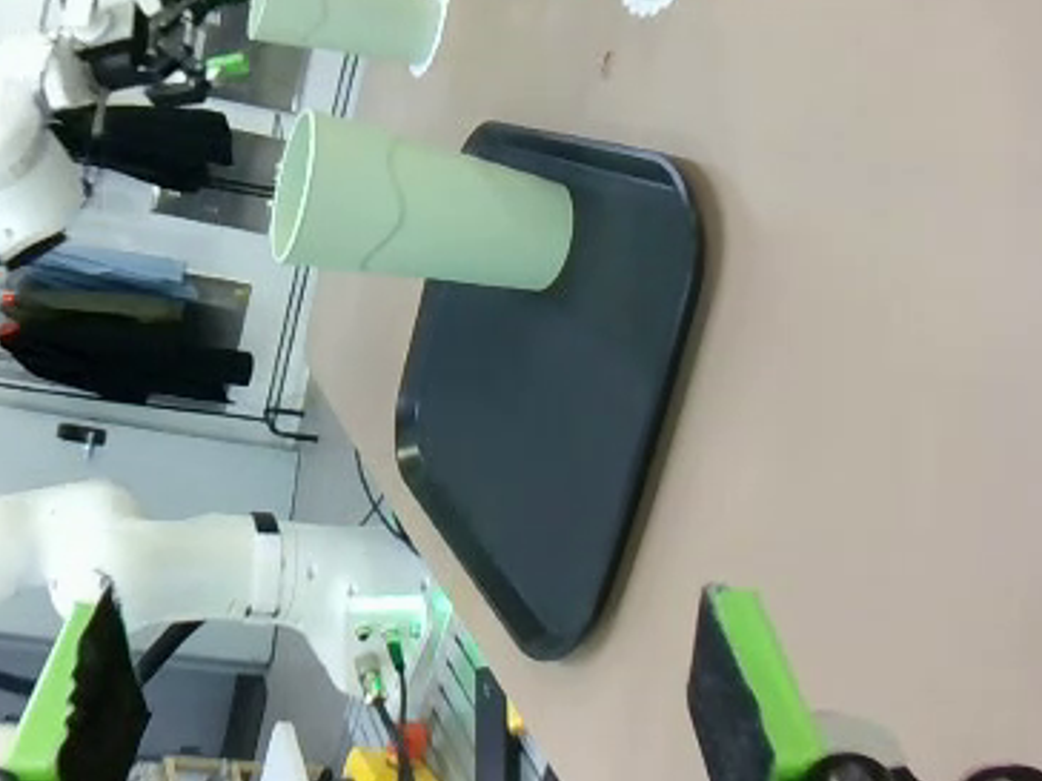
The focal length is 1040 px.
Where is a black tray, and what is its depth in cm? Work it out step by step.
Location: (536, 393)
Opposite edges: (480, 588), (602, 144)
Size in pixels = √((602 - 480)² + (588 - 144)²) = 460 px
Physical size ≈ 26.5 cm
Depth = focal length × physical size / size in pixels = 1040 × 26.5 / 460 = 59.9 cm
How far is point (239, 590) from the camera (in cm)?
99.3
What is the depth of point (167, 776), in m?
3.405
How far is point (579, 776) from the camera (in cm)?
47.8
